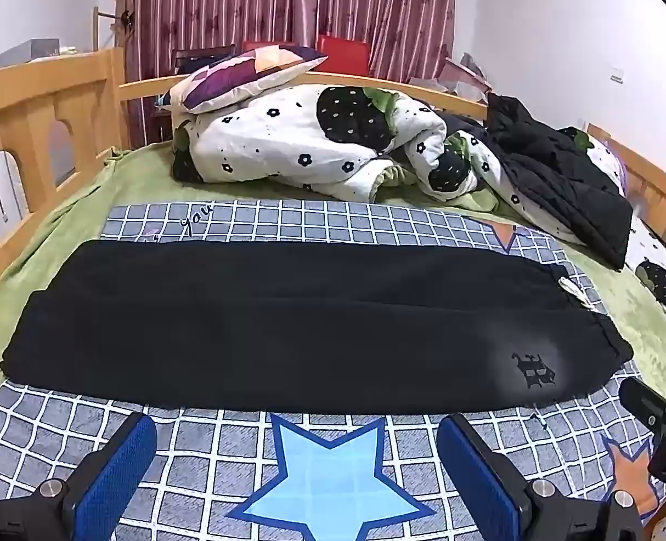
Q: Give the depth of the spot at (283, 30) relative to the camera. Use a full sentence.
A: In camera coordinates, the spot at (283, 30) has a depth of 1873 mm.
Q: what depth is the spot at (485, 375) at
Use a full sentence.
A: The spot at (485, 375) has a depth from the camera of 362 mm.
Q: How distant is the spot at (78, 296) from the spot at (90, 223)? Use a full sentence.
A: The distance from the spot at (90, 223) to the spot at (78, 296) is 284 mm.
Q: For this image, is the spot at (216, 475) less than 100 mm away from the camera?
A: No.
Q: Is the spot at (277, 89) less than 300 mm away from where the picture was taken?
A: No.
Q: How far is the spot at (90, 223) from me, looking through this camera? Use a full sentence.
A: The range from the camera to the spot at (90, 223) is 561 mm.
Q: distance from camera to the spot at (173, 105)? Use a full sentence.
A: The camera depth at the spot at (173, 105) is 729 mm.
